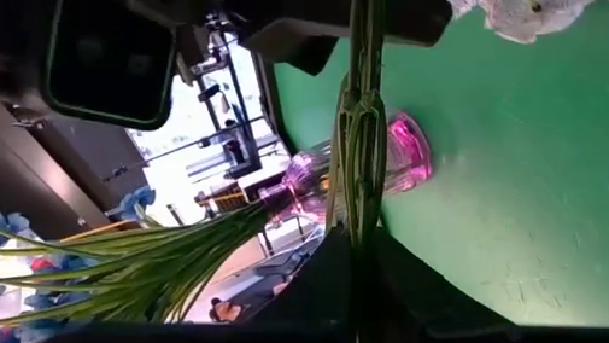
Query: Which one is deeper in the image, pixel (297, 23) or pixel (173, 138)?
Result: Pixel (173, 138).
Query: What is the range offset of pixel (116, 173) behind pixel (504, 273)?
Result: 255.2 centimetres.
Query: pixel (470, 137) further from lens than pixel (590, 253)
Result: Yes.
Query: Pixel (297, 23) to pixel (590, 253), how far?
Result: 17.7 centimetres.
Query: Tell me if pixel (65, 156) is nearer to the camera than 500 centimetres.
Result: Yes.
